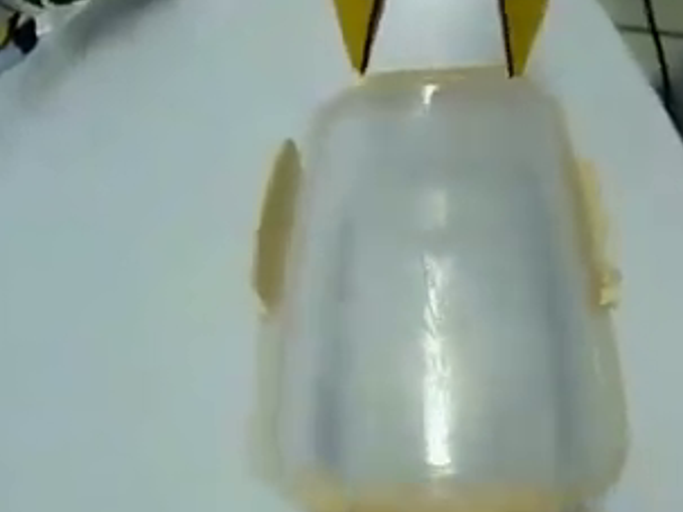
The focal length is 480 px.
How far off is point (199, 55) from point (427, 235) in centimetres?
31.8

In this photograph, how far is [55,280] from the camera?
29.4 cm

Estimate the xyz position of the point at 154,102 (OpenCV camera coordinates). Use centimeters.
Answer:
(-17.0, -13.9, 38.9)

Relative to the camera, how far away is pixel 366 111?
31.1 cm

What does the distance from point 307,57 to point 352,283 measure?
0.739ft

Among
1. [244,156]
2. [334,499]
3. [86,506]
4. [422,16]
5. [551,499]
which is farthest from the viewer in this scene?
[422,16]

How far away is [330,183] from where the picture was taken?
279 millimetres

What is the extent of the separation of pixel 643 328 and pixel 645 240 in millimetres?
54

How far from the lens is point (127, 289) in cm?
27.0

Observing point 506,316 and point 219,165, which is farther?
point 219,165

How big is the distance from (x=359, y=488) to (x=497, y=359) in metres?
0.08

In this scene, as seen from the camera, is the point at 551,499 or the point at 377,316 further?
the point at 377,316

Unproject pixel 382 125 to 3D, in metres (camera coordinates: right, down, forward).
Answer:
(0.023, -0.084, 0.300)

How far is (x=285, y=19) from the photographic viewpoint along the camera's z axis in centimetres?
42.6

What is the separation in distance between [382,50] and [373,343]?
9.73 inches

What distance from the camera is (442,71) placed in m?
0.33

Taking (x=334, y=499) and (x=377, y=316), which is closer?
(x=334, y=499)

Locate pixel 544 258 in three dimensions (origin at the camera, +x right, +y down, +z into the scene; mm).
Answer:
(99, -1, 221)

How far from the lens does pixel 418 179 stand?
26.7 centimetres

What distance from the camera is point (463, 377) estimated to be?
0.20 metres

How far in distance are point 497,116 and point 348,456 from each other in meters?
0.22

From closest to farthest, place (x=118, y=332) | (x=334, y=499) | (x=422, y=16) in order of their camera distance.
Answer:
(x=334, y=499)
(x=118, y=332)
(x=422, y=16)

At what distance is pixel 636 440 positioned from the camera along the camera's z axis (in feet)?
0.53
